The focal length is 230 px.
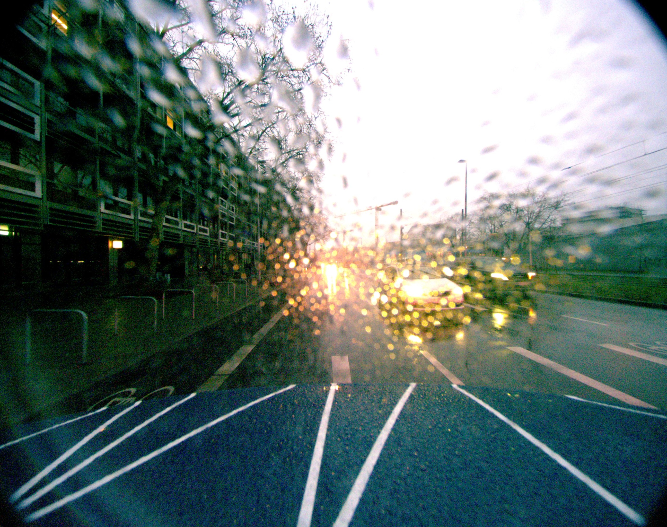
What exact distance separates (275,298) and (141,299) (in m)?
8.02

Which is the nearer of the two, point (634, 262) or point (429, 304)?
point (429, 304)

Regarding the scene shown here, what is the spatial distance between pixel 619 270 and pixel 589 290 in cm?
3756

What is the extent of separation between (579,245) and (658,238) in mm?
10005

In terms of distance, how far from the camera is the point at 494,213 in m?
54.8

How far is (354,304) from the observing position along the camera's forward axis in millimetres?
9493

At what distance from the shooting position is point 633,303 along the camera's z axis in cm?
747

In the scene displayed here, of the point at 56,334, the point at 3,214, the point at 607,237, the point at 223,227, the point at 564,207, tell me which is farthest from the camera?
the point at 564,207

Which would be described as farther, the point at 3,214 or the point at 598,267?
the point at 598,267

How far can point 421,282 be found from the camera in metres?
7.09

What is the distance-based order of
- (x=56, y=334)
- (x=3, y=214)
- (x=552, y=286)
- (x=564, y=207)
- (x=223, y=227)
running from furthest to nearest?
1. (x=564, y=207)
2. (x=223, y=227)
3. (x=552, y=286)
4. (x=3, y=214)
5. (x=56, y=334)

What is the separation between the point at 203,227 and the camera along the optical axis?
2406cm

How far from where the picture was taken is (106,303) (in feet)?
31.4

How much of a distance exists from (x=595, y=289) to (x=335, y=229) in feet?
175

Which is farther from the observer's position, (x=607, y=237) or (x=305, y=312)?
(x=607, y=237)

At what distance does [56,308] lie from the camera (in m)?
8.61

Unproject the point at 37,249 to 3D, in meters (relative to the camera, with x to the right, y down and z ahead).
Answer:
(-17.78, -0.96, 14.01)

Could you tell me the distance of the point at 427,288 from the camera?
6991 mm

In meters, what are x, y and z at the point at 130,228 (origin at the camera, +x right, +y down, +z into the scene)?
(-13.18, -2.44, 15.09)

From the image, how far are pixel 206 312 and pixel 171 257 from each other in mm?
18161

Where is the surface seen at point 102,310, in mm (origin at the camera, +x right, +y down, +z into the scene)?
(-8112, 1566, 8170)

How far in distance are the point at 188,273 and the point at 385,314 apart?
22.5 m

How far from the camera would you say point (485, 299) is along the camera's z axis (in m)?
10.2
